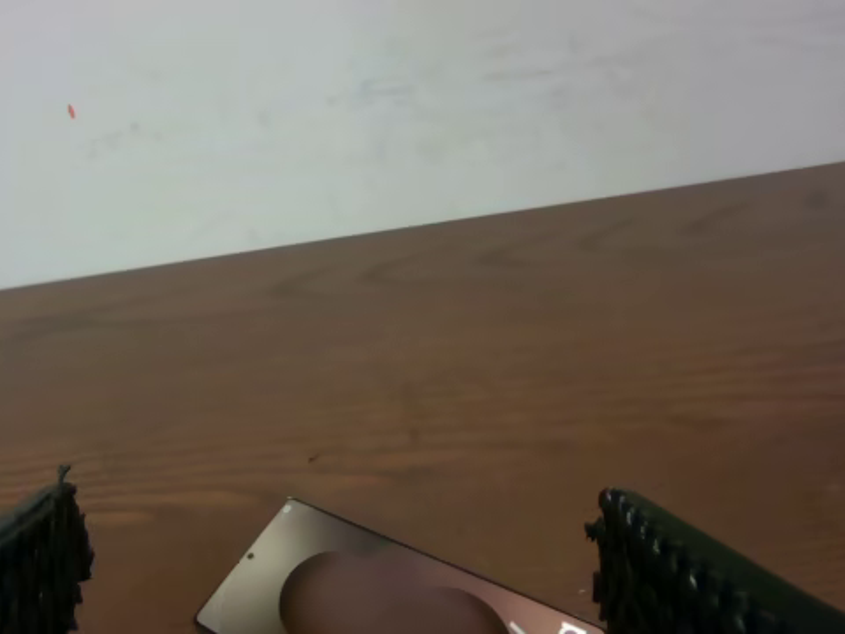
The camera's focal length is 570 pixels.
Prompt: Depth estimate for the phone, please.
(1) 10 cm
(2) 26 cm
(3) 16 cm
(4) 6 cm
Response: 2

Prompt: how far left right up down to get on the phone
(1) left by 1 cm; down by 15 cm
(2) left by 1 cm; up by 15 cm
Response: 1

